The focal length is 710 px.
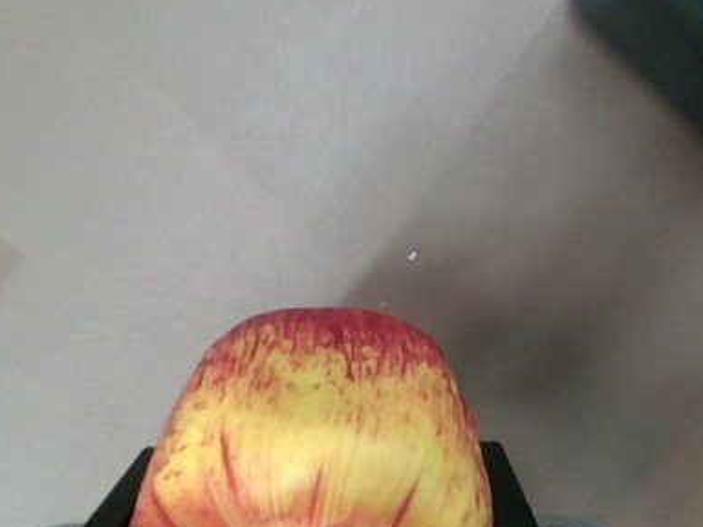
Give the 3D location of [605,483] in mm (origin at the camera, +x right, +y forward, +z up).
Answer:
(92, 262, -80)

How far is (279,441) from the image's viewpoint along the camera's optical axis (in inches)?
4.50

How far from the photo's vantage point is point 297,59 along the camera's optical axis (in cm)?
24.7

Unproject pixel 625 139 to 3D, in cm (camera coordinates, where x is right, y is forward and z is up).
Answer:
(9.6, 24.3, 4.3)

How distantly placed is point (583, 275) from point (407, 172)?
0.072 m

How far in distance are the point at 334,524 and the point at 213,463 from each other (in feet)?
0.069

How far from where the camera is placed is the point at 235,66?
24.9 centimetres

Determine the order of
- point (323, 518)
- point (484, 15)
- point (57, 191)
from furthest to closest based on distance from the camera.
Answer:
point (57, 191) > point (484, 15) > point (323, 518)

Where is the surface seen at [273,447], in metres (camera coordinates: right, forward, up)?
(-0.012, 0.114, -0.029)

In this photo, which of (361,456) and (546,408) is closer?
(361,456)

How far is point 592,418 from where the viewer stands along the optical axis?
25.9cm

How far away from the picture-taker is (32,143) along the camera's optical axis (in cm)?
25.9

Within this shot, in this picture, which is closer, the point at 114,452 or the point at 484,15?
the point at 484,15

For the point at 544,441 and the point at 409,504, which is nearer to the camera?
the point at 409,504

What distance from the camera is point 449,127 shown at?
247 millimetres

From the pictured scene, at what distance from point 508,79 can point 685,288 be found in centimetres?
9.7

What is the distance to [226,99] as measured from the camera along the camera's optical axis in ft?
0.825

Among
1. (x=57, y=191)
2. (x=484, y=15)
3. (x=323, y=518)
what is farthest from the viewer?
(x=57, y=191)

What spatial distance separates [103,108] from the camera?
255mm

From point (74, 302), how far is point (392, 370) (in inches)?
6.95

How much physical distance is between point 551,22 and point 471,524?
0.183 meters

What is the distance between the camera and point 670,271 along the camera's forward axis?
24.9 cm

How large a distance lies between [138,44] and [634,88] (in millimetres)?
176
